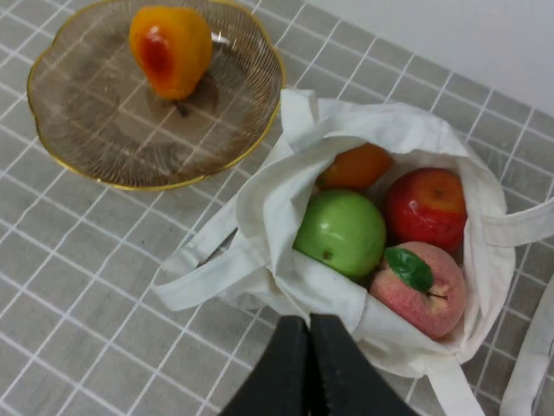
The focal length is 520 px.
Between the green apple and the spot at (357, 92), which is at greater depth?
The spot at (357, 92).
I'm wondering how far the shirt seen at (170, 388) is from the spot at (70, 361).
Shirt not visible.
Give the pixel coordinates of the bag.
(269, 230)
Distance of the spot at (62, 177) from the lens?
Roughly 46.9 centimetres.
